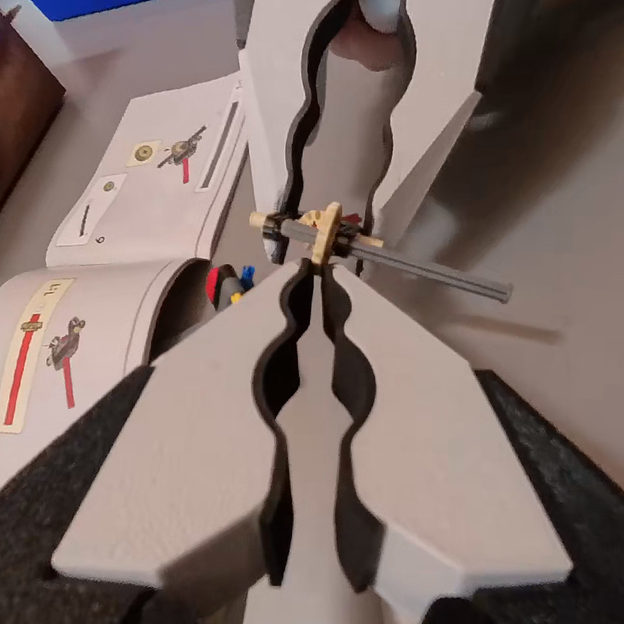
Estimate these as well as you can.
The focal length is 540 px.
Compute the norm of the vector from the spot at (x=26, y=360) to the spot at (x=514, y=396). Report lengths in centimetres. Round it. Digits only. 21
So which is further, the spot at (x=541, y=449) or the spot at (x=26, y=360)? spot at (x=26, y=360)
Judging by depth only, is the spot at (x=557, y=235) nearer to the viewer than the spot at (x=611, y=499)? no
Find the depth of the spot at (x=514, y=396). Report lengths in centimetres. Round it. Digits only. 9
distance camera the spot at (x=413, y=525)
Report lengths in centimetres. Round it. Digits only. 7
